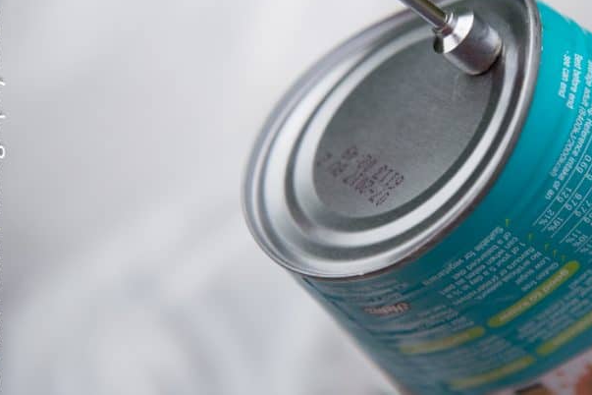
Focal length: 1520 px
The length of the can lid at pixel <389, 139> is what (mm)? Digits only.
74
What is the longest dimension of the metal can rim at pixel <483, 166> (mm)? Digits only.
72
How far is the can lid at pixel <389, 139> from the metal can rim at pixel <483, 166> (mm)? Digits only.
30
